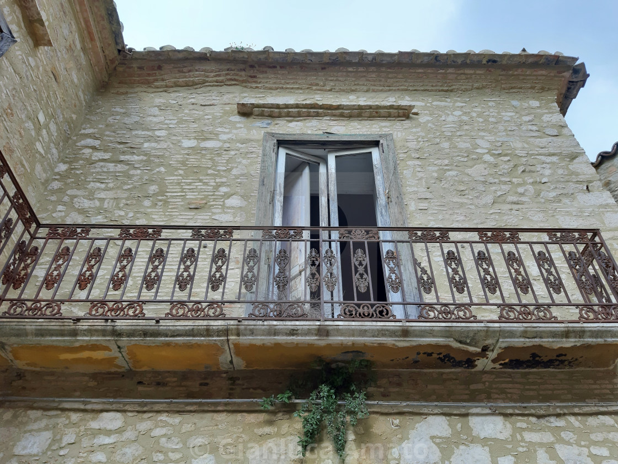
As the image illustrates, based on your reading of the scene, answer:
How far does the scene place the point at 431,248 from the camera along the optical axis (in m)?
5.05

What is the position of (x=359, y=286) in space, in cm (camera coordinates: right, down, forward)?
(40, 43, 399)

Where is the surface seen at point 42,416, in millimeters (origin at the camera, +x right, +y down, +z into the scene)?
(-1947, 1350, 3691)

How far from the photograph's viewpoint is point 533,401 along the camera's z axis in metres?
3.83

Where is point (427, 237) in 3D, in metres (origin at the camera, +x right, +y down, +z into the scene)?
(1.05, 0.05, 4.45)

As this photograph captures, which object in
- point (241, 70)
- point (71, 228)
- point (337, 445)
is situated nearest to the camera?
point (337, 445)

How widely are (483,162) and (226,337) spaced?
388 centimetres

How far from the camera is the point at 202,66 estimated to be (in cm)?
693

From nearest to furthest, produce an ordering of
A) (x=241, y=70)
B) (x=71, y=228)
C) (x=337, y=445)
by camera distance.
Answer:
(x=337, y=445), (x=71, y=228), (x=241, y=70)

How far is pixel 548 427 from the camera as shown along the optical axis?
145 inches

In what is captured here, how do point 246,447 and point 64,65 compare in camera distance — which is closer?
point 246,447

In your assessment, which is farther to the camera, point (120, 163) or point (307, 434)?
point (120, 163)

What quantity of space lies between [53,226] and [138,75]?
125 inches

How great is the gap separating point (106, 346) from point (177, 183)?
235 centimetres

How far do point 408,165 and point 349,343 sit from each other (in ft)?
9.37

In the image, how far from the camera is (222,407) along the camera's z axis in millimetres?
3762

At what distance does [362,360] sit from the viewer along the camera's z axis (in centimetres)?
390

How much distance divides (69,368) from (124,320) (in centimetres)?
62

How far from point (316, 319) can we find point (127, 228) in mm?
1917

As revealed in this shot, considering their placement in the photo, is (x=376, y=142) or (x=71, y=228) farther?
(x=376, y=142)

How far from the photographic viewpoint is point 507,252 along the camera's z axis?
16.2 feet

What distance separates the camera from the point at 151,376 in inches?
156

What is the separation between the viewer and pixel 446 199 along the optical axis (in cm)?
557
